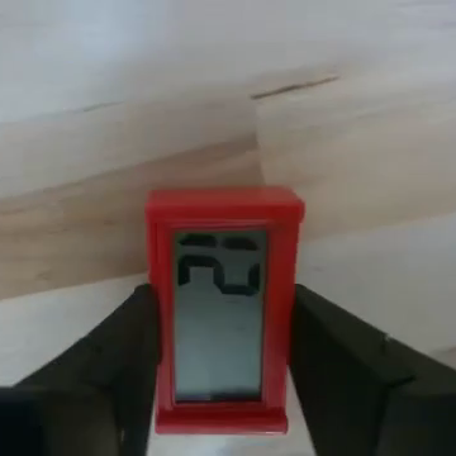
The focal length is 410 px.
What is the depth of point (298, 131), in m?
0.082
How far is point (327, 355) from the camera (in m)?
0.077
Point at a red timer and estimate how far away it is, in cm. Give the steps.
Position in the image: (223, 229)
Opposite edges: (160, 310), (290, 310)
Size in pixels = 290 - 160 = 130 px
Physical size ≈ 2.8 cm
Depth = focal length * physical size / size in pixels = 410 * 2.8 / 130 = 8.8 cm
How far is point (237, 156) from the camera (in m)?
0.083
